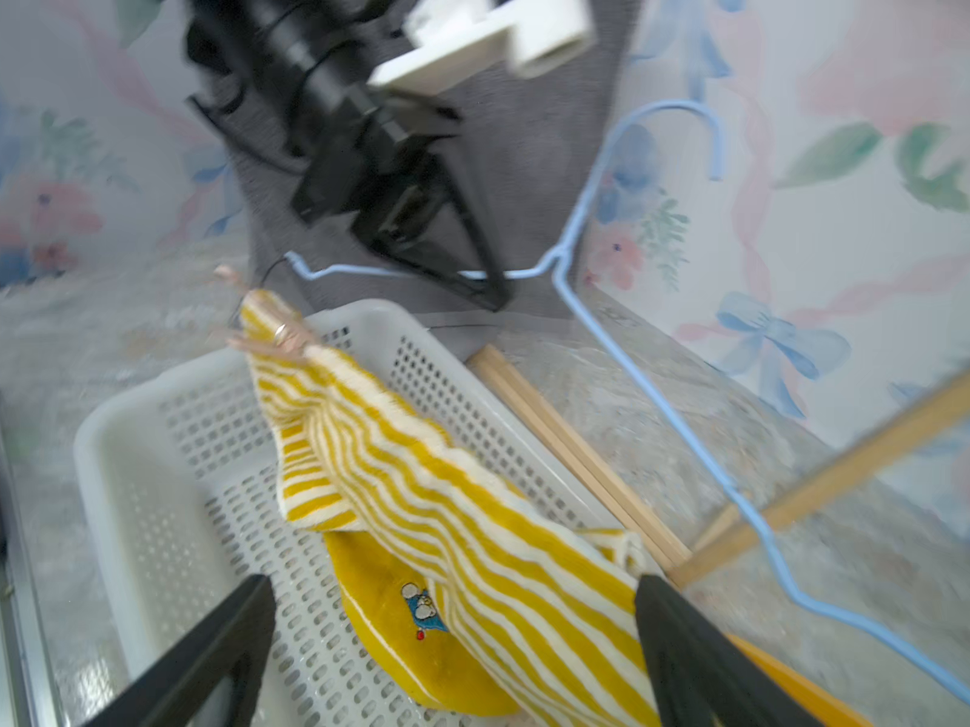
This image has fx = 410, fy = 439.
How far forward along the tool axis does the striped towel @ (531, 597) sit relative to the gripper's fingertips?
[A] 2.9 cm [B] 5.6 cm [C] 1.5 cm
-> B
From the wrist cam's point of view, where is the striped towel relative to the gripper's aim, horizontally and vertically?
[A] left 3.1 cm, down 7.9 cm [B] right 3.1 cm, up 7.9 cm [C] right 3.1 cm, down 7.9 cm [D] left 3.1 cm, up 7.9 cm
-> C
